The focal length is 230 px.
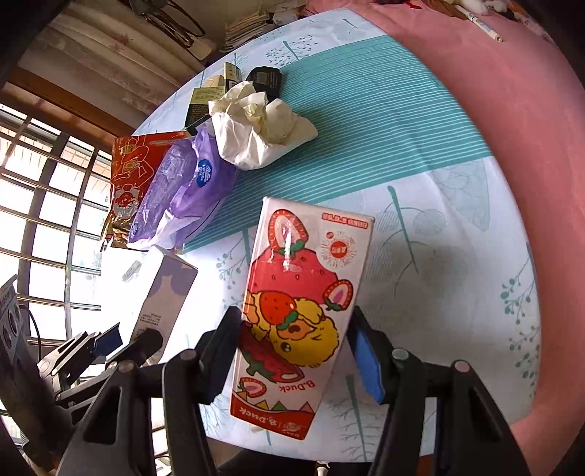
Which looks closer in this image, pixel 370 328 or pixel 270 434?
pixel 370 328

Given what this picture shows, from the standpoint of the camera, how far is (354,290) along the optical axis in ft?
0.313

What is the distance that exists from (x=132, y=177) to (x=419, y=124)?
0.300 meters

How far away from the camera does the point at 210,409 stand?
0.592ft

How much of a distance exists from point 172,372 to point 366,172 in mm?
175

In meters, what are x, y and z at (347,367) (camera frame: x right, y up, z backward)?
(0.038, -0.082, -0.140)

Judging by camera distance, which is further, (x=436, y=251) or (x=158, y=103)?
(x=158, y=103)

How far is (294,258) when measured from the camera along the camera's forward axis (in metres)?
0.099

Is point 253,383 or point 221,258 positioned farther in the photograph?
point 221,258

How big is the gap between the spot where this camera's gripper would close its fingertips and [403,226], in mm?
94

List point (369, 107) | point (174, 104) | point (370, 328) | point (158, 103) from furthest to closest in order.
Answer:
point (158, 103) > point (174, 104) > point (369, 107) > point (370, 328)

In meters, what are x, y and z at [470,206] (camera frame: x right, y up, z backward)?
(0.128, 0.033, -0.122)

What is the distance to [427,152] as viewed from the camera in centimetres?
14.1

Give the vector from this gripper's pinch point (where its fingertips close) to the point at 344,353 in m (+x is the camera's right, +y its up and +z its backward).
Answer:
(0.035, -0.035, -0.014)

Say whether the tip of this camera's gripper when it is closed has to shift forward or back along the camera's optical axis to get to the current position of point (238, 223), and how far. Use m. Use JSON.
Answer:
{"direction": "forward", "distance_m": 0.074}

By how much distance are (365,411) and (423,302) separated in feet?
0.293

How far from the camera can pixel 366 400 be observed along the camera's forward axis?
129mm

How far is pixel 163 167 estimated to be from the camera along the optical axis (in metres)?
0.201

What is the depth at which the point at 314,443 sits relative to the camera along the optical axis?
134 millimetres

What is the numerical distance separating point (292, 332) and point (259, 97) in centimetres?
18.5

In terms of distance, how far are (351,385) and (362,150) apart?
181 mm

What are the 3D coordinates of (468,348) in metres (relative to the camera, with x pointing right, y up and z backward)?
(0.119, -0.065, -0.106)

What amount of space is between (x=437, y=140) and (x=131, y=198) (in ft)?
1.011

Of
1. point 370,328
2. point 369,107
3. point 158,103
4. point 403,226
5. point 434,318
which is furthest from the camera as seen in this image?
point 158,103

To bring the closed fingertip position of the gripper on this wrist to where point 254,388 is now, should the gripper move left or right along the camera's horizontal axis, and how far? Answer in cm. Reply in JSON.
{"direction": "left", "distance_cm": 2.2}

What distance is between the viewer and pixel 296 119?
169mm

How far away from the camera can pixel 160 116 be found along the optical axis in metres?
0.374
